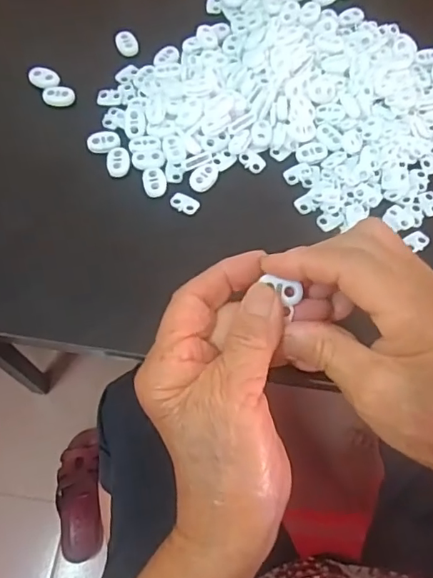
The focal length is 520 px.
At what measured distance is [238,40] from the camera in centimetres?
40.6

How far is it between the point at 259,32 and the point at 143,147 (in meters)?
0.13

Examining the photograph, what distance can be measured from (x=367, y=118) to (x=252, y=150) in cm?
8.7

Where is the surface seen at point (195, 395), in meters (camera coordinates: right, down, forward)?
(-0.009, 0.045, 0.219)

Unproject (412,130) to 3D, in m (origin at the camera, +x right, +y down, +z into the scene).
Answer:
(0.139, -0.112, 0.369)

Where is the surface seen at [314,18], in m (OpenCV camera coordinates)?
(0.077, -0.212, 0.409)

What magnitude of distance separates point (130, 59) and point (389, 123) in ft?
0.66

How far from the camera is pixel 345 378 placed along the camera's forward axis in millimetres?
232

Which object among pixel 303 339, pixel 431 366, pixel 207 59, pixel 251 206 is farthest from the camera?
pixel 207 59

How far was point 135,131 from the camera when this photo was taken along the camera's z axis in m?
0.37

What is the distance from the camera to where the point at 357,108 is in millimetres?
373

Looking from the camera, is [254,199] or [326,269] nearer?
[326,269]

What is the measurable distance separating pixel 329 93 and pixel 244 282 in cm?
19.5

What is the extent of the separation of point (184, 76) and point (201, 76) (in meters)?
0.01

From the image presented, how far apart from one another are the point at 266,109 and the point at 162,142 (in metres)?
0.08

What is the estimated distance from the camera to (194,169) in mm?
356

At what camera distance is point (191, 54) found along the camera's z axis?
39.4 cm

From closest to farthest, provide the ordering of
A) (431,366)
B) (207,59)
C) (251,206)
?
(431,366), (251,206), (207,59)

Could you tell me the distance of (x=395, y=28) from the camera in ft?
1.37

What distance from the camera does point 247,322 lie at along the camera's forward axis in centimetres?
23.8

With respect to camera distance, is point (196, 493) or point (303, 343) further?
point (303, 343)

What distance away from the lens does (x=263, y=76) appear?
378 millimetres

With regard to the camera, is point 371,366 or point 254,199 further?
point 254,199
